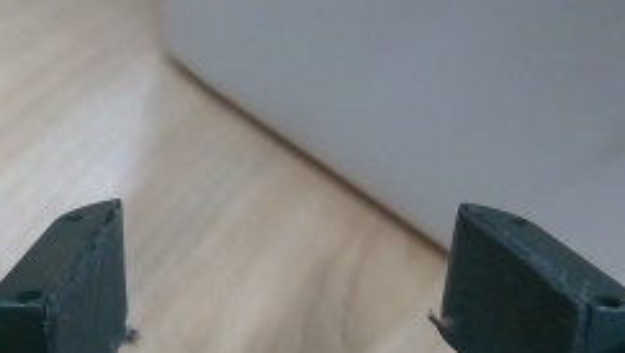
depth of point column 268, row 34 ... 16 cm.
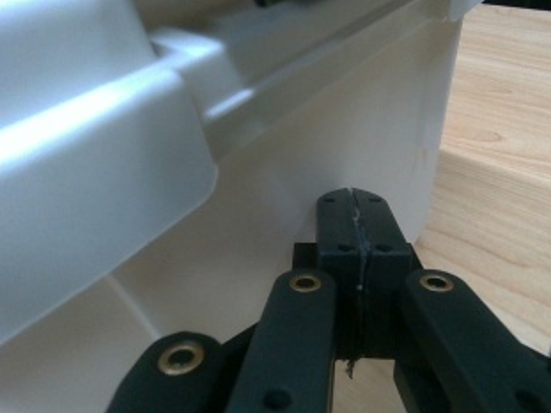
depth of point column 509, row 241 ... 18 cm.
